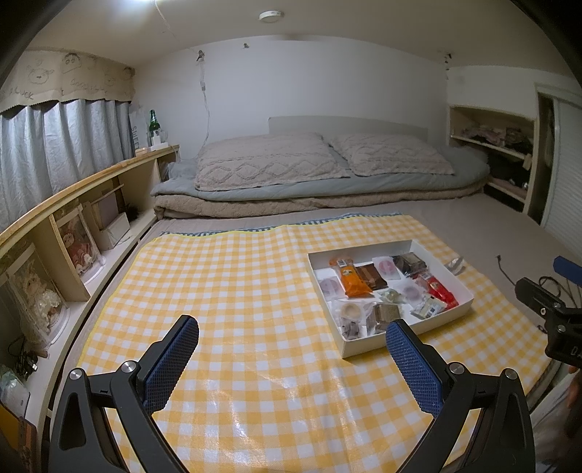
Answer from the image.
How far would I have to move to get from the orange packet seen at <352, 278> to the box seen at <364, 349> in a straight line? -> 7.1 in.
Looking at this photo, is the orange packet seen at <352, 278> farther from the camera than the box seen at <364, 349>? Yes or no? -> Yes.
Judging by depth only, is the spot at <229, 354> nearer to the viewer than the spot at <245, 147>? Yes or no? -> Yes.
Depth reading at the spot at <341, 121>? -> 46.5 in.
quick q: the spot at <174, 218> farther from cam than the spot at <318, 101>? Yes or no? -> No.
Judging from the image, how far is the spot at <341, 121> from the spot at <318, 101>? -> 7.3 in.
